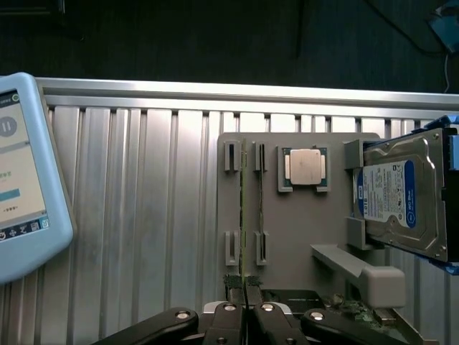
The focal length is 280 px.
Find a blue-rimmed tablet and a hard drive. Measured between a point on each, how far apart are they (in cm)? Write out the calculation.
Blue-rimmed tablet: at (37, 226), depth ≈ 31.4 cm
Hard drive: at (407, 181), depth ≈ 24.6 cm
Gap in the image plane ≈ 37.5 cm
Depth gap = 31.4 − 24.6 = 6.8 cm
Straight-line distance = √(gap in the image plane² + depth gap²) = √(37.5² + 6.8²) = 38.1 cm
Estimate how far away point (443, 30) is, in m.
1.299
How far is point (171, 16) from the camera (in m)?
1.244
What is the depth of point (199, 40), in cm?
123.9
